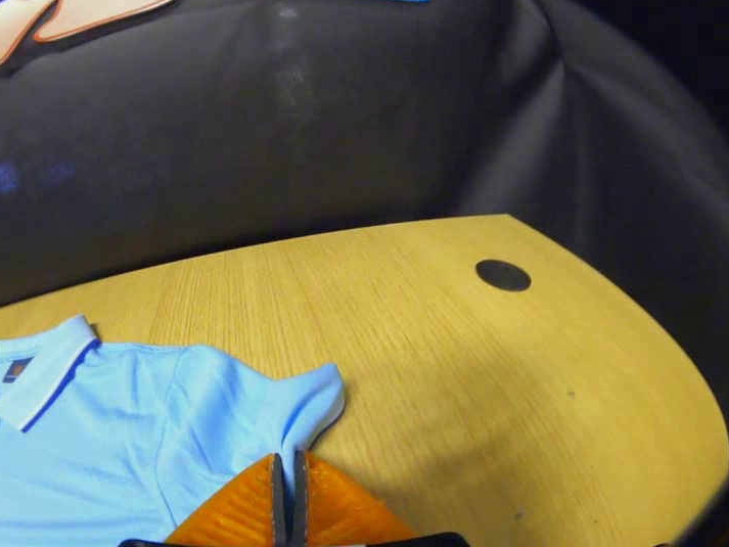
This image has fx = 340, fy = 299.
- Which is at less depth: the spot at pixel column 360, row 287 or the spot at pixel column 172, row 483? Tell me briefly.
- The spot at pixel column 172, row 483 sits closer.
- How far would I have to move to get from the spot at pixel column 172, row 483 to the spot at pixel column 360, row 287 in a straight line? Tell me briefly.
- About 20.1 centimetres apart.
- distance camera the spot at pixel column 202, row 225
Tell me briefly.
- Its depth is about 29.8 centimetres.
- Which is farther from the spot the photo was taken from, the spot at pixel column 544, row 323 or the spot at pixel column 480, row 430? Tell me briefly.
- The spot at pixel column 544, row 323 is further.
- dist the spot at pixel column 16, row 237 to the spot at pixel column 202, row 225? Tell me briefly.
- ~22.0 centimetres
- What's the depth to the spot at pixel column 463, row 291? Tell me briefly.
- I'd estimate 25.8 centimetres.
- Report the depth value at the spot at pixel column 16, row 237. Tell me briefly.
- Depth: 19.1 centimetres.
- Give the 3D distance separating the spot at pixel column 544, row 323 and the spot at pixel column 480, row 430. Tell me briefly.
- roughly 12.5 centimetres
